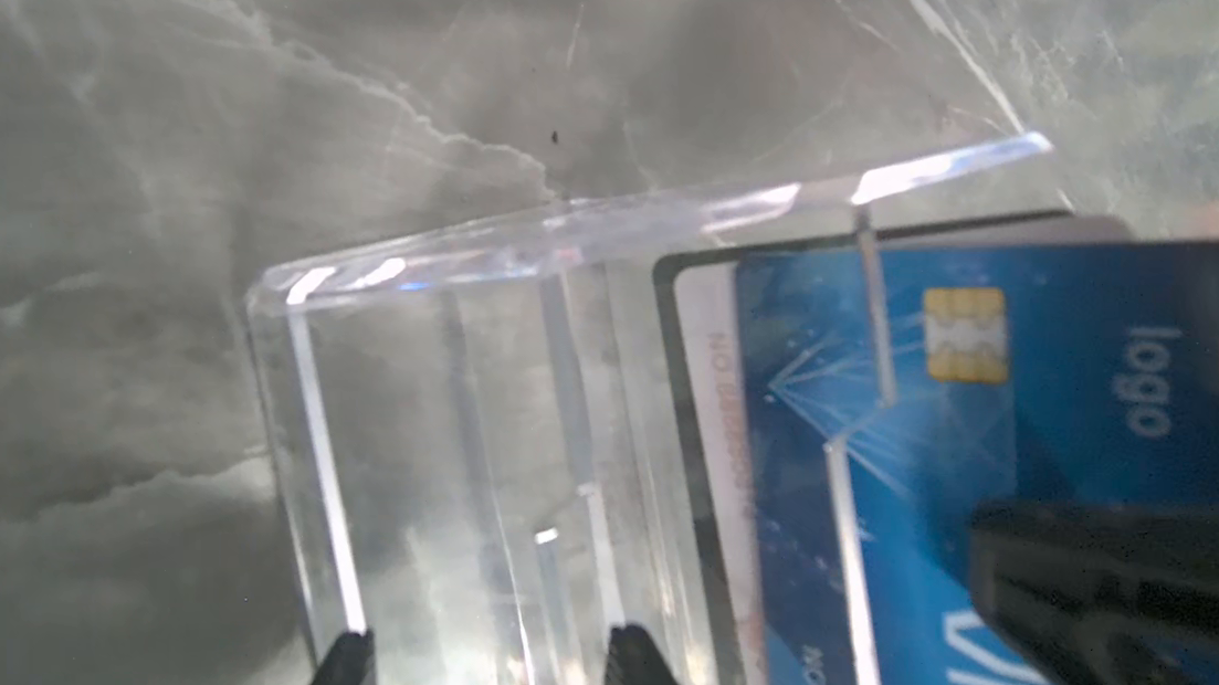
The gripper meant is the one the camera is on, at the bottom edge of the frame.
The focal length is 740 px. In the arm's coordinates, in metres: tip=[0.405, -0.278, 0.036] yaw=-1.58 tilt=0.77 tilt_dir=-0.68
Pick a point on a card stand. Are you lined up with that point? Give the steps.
Card stand: at (451, 497)
Going straight down, the gripper lands at: (404, 606)
Gap right in the image ~ 0.008 m
Gap up in the image ~ 0.015 m
Image right, in the arm's axes = (cos(yaw), sin(yaw)) = (cos(-1.58), sin(-1.58)) = (-0.009, -1.000)
Image up, in the arm's axes = (-sin(yaw), cos(yaw)) = (1.000, -0.009)
Move = gap right * image right + gap up * image up = 0.008 * (-0.009, -1.000) + 0.015 * (1.000, -0.009) = (0.015, -0.008) m
Target = tip + move = (0.405, -0.278) + (0.015, -0.008) = (0.420, -0.286) m
Distance to move = sqrt(0.015**2 + (-0.008)**2) = 0.017 m
Lined up (within 0.02 m)? 0.017 < 0.02, so yes
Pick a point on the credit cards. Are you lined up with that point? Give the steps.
Credit cards: at (1086, 315)
Going straight down, the gripper lands at: (404, 606)
Gap right in the image ~ 0.047 m
Gap up in the image ~ 0.041 m
Image right, in the arm's axes = (cos(yaw), sin(yaw)) = (cos(-1.58), sin(-1.58)) = (-0.009, -1.000)
Image up, in the arm's axes = (-sin(yaw), cos(yaw)) = (1.000, -0.009)
Move = gap right * image right + gap up * image up = 0.047 * (-0.009, -1.000) + 0.041 * (1.000, -0.009) = (0.041, -0.047) m
Target = tip + move = (0.405, -0.278) + (0.041, -0.047) = (0.446, -0.325) m
Distance to move = sqrt(0.041**2 + (-0.047)**2) = 0.062 m
Lined up (within 0.02 m)? 0.062 >= 0.02, so no
